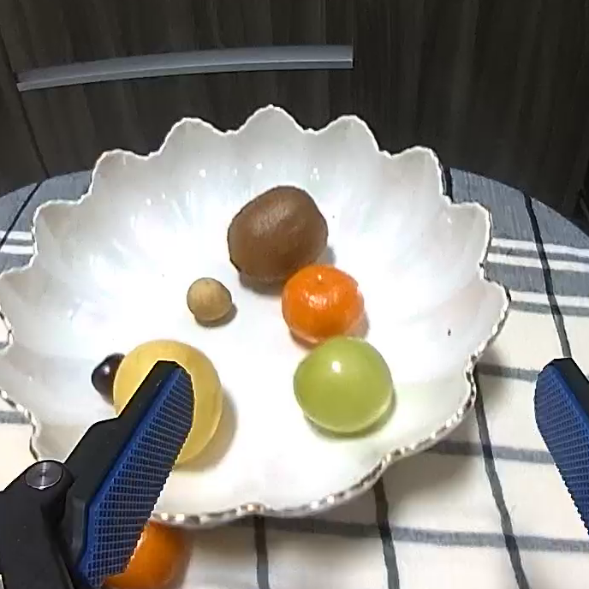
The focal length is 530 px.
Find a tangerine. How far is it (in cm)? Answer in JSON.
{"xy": [324, 304], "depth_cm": 28.5}
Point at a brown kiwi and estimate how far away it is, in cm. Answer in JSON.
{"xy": [276, 244], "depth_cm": 31.1}
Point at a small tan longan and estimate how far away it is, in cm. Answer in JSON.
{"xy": [211, 300], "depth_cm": 30.2}
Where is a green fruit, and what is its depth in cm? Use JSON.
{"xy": [343, 385], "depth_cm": 23.8}
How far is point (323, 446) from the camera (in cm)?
25.3
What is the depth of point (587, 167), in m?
0.87
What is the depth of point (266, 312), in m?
0.32
